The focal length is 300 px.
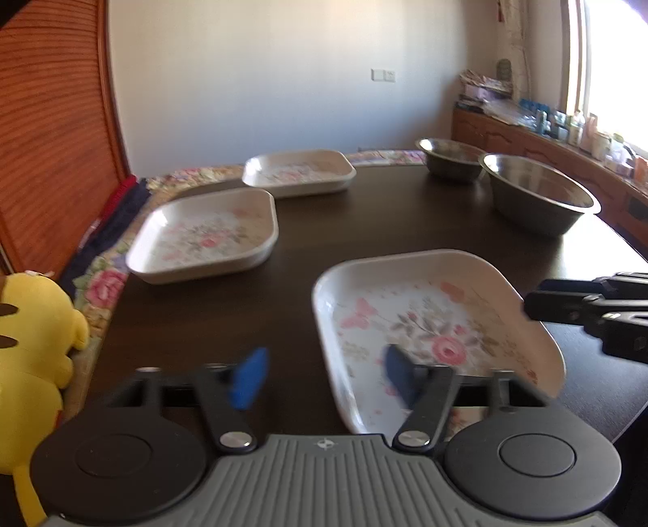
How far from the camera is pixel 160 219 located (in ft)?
1.01

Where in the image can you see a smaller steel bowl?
(449, 158)

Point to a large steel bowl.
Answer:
(538, 194)

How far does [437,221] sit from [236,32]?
2020mm

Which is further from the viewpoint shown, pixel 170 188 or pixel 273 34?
pixel 273 34

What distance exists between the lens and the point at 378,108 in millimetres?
1892

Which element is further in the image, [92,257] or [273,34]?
[273,34]

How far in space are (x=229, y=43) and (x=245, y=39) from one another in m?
0.11

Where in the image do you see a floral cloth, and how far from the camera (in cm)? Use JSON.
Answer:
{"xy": [105, 283], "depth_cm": 56.5}

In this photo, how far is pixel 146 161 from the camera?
178.7 cm

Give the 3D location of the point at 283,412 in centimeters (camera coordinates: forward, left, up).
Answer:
(15.2, 2.4, -7.1)

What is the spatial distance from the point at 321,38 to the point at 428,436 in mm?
2203

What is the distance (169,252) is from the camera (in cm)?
27.1

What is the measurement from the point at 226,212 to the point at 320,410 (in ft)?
0.84

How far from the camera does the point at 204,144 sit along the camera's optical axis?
6.006 ft

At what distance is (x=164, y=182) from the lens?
3.685 feet

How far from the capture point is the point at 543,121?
4.011 ft

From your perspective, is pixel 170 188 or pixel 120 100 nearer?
pixel 170 188

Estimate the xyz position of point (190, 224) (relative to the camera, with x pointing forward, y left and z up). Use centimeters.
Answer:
(31.0, 15.4, 6.3)

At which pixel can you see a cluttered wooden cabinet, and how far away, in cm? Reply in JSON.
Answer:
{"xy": [567, 142], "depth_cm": 120.3}

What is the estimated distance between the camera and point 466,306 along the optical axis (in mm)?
193

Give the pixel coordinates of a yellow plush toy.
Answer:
[33, 356]
